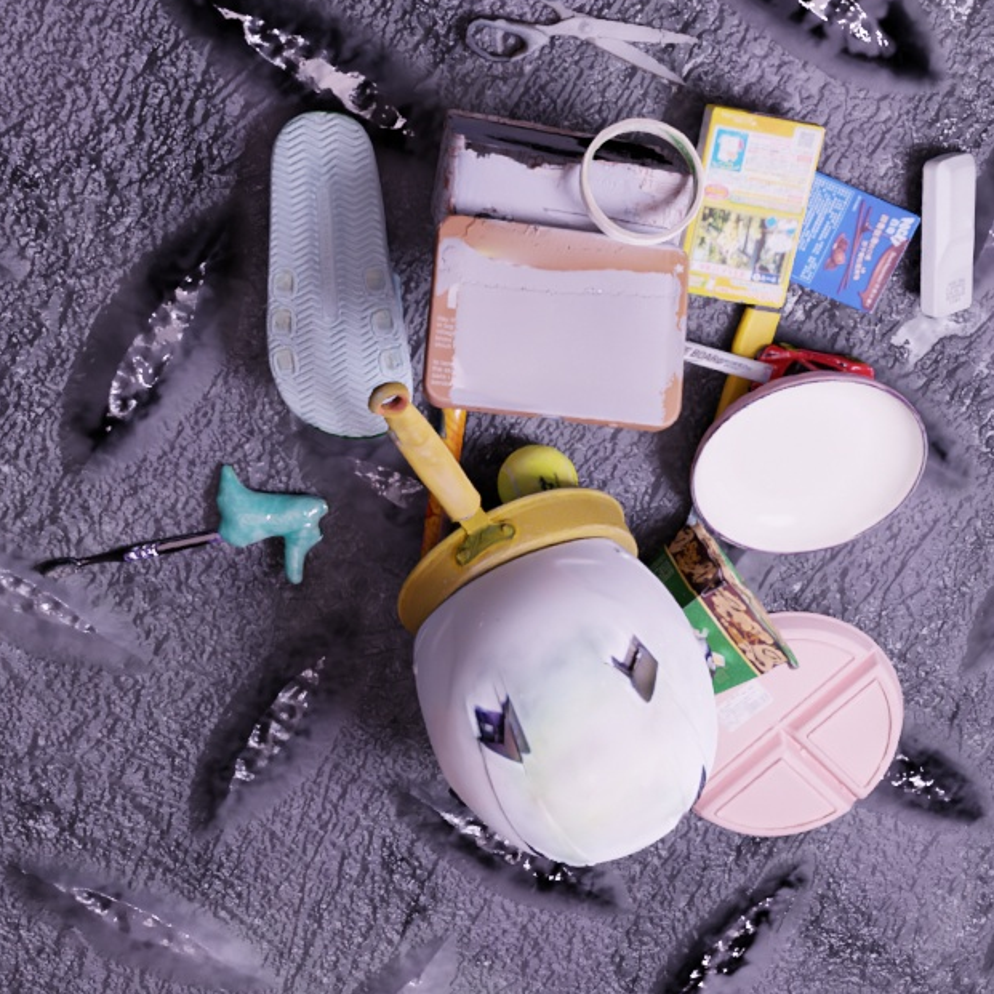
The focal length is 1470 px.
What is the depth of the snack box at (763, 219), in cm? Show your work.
Endpoints: (765, 114), (728, 301)
Actual span ≈ 14.4 cm
Apparent span = √((765 - 728)² + (301 - 114)²) = 191 px
Depth = focal length × actual span / apparent span = 1470 × 14.4 / 191 = 110.8 cm
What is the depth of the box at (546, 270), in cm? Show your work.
Endpoints: (630, 118), (632, 430)
Actual span ≈ 22.0 cm
Apparent span = √((632 - 630)² + (430 - 118)²) = 312 px
Depth = focal length × actual span / apparent span = 1470 × 22.0 / 312 = 103.7 cm
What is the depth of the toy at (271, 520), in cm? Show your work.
Endpoints: (215, 499), (321, 536)
Actual span ≈ 9.1 cm
Apparent span = √((321 - 215)² + (536 - 499)²) = 112 px
Depth = focal length × actual span / apparent span = 1470 × 9.1 / 112 = 119.4 cm
